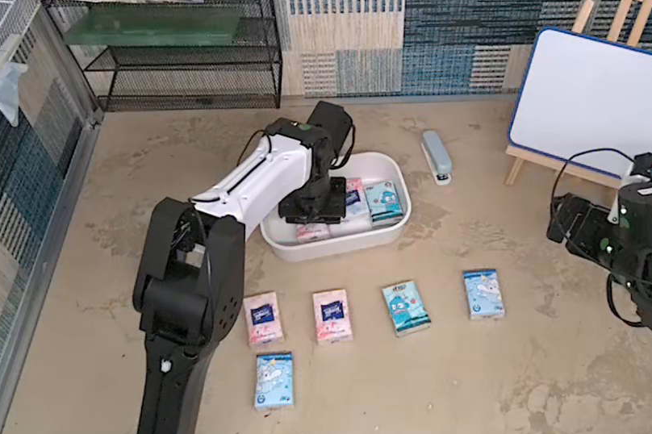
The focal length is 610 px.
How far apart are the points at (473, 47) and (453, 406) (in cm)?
65.4
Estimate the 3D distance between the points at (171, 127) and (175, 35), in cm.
29.0
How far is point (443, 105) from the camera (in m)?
1.256
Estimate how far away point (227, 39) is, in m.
0.956
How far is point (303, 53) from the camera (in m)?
1.178
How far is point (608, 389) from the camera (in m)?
0.872
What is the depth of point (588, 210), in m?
0.739
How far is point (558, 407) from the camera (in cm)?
85.4
